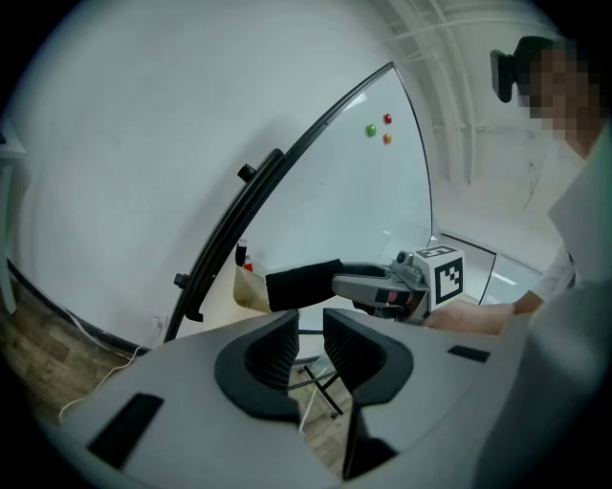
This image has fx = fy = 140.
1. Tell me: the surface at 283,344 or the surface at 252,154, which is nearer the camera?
surface at 283,344
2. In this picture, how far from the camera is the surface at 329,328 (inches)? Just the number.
3.9
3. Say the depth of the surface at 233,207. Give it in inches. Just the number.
7.3
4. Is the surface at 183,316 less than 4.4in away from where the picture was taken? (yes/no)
no
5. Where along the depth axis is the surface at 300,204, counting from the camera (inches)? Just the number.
10.1
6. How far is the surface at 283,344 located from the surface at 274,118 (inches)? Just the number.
11.2
